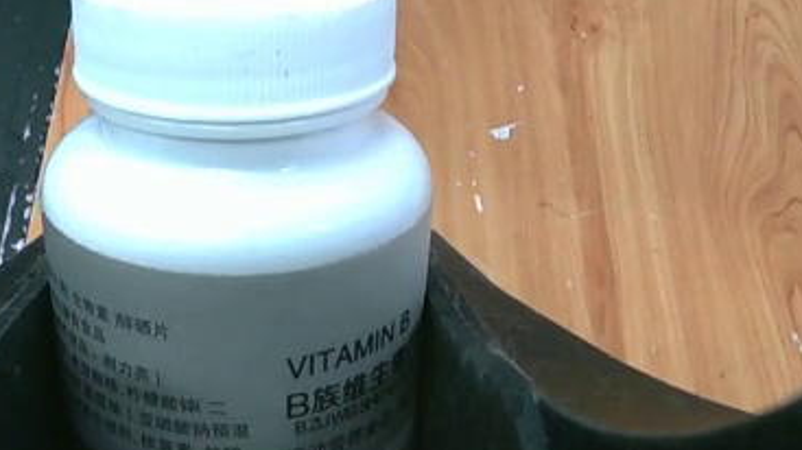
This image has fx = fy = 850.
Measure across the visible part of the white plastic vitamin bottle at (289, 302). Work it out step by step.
Physical size: about 4.4 cm
Edge pixels: (55, 302), (422, 302)
Size in pixels = 422 - 55 = 367 px
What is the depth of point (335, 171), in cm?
9.3
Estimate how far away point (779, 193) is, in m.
0.412
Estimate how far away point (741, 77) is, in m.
0.443
